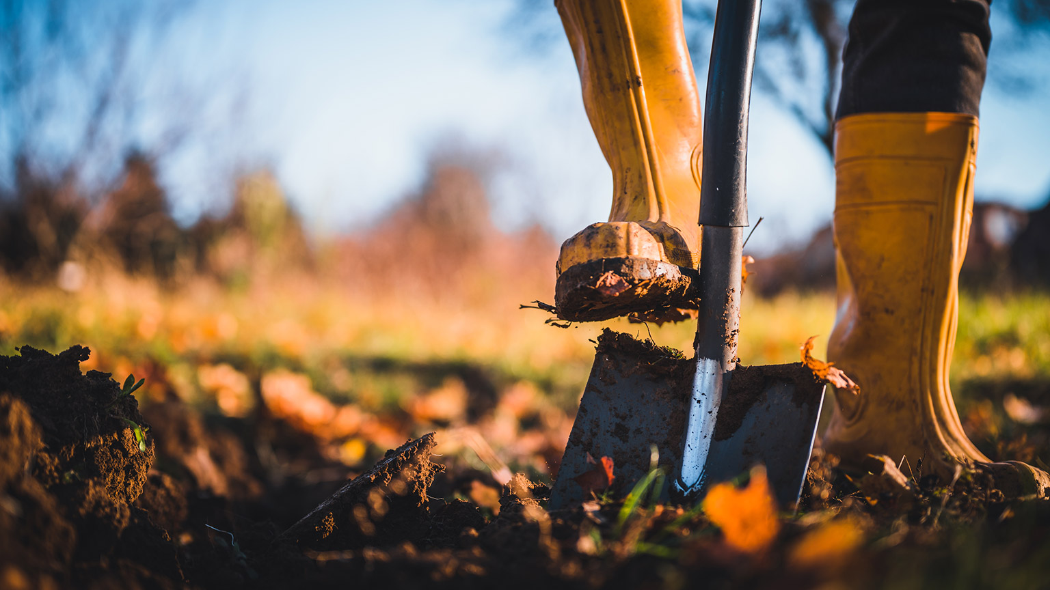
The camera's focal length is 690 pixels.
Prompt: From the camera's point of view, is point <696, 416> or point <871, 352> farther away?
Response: Point <871, 352>.

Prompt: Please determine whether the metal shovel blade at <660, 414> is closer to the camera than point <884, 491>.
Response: No.

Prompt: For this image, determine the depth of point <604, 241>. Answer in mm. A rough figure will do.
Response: About 593 mm.

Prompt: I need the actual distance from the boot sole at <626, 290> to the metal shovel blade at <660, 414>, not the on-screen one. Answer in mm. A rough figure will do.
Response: About 143 mm.

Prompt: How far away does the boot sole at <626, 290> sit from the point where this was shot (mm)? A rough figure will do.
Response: About 566 mm.

